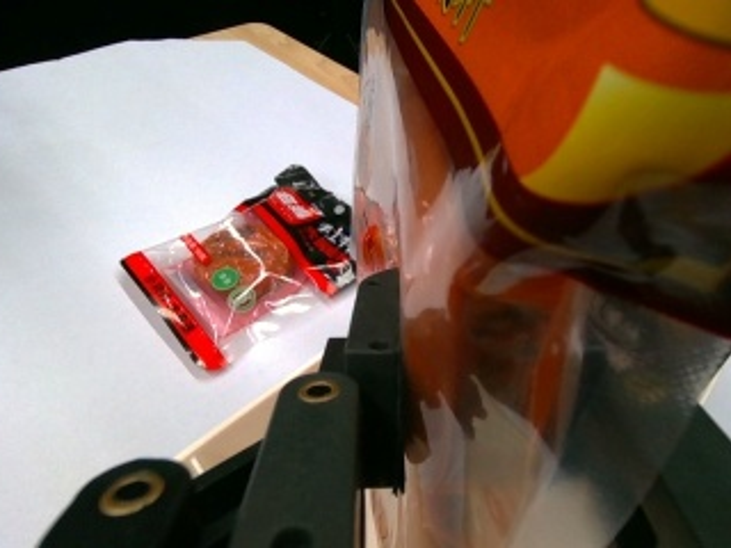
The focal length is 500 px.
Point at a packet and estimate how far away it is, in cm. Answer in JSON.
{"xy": [234, 279], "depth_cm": 31.4}
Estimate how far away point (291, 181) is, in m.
0.392
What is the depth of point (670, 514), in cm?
5.6
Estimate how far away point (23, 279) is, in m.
0.323
